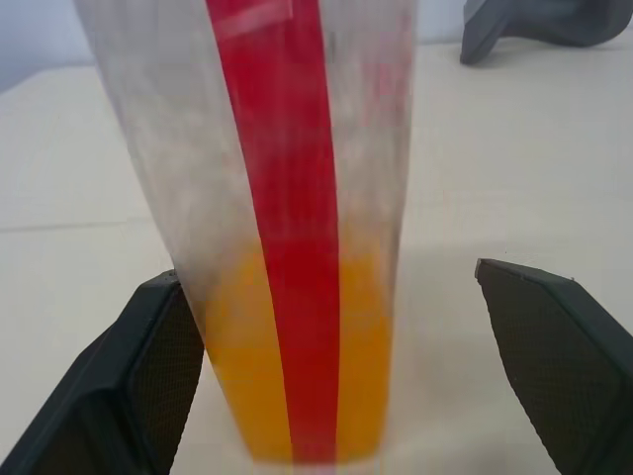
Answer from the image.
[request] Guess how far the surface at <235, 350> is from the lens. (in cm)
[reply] 7.7 centimetres.
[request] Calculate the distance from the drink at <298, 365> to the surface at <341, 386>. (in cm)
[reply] 1.4 centimetres.
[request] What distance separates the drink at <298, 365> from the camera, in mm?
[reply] 78 millimetres.
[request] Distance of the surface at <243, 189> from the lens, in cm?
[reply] 6.4 centimetres.
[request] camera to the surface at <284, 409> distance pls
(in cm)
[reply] 8.6 centimetres.
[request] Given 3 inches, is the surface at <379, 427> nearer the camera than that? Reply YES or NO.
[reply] NO.
